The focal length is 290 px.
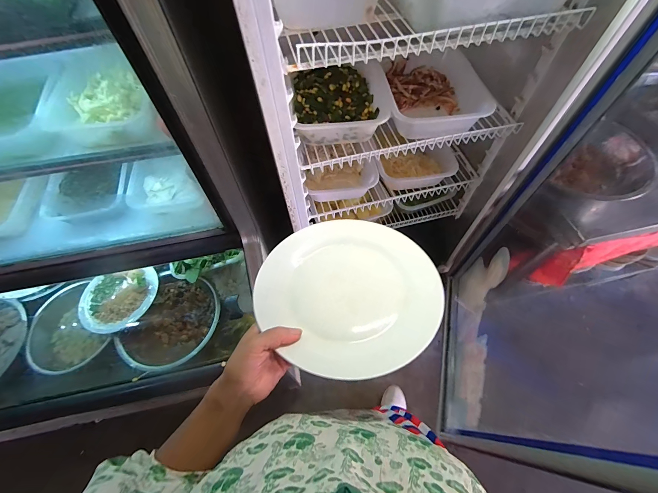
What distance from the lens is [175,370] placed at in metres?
0.90

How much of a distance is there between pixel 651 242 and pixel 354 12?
1161mm

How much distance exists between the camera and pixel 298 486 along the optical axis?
0.22m

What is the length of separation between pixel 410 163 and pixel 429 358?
3.052 feet

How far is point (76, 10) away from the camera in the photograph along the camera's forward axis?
1.560ft

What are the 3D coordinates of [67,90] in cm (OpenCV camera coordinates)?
(-59.0, -35.2, 64.9)

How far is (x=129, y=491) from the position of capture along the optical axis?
25.5 cm

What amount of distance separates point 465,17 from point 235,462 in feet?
2.07

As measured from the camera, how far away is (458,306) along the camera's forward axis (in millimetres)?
1076

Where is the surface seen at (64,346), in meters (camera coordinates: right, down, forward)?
(-0.951, 0.360, 1.032)

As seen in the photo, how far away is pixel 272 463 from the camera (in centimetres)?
25.3

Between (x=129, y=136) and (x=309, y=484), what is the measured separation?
2.336ft

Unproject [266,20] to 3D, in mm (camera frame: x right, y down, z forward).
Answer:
(-72, -260, 330)

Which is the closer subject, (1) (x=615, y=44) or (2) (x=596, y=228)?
(1) (x=615, y=44)

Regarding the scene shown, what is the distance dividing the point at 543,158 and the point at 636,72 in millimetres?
195

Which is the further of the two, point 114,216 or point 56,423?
point 56,423

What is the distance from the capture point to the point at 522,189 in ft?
2.31

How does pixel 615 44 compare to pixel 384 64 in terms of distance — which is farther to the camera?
pixel 384 64

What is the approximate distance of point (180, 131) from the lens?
50.0 cm

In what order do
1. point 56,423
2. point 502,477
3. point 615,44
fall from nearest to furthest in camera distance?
1. point 615,44
2. point 56,423
3. point 502,477

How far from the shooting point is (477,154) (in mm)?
844

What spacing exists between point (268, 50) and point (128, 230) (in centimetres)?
66.5

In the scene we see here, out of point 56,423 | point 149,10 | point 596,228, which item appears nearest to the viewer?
point 149,10
